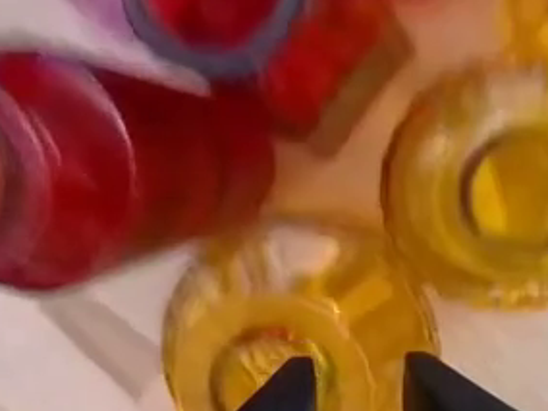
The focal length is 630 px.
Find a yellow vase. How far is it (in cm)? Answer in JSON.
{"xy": [516, 168], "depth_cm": 12.4}
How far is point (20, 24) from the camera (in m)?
0.28
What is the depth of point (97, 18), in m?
0.27
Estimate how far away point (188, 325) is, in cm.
13.7
